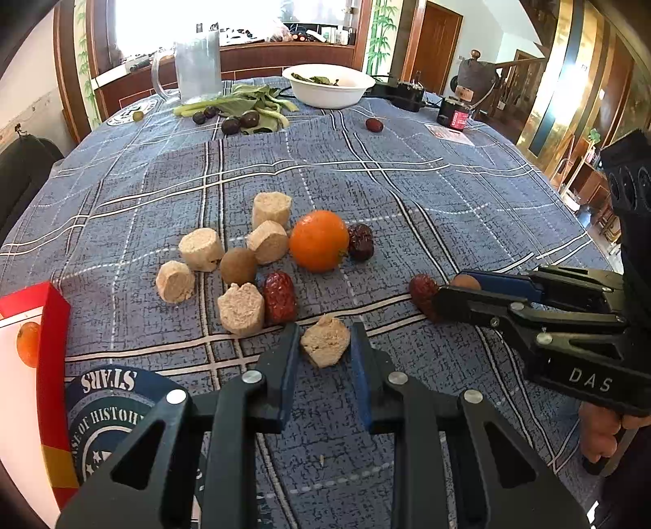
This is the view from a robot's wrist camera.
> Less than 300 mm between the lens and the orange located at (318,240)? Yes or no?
yes
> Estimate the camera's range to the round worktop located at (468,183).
243 mm
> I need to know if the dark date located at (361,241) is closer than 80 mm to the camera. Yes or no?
no
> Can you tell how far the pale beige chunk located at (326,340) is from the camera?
114 mm
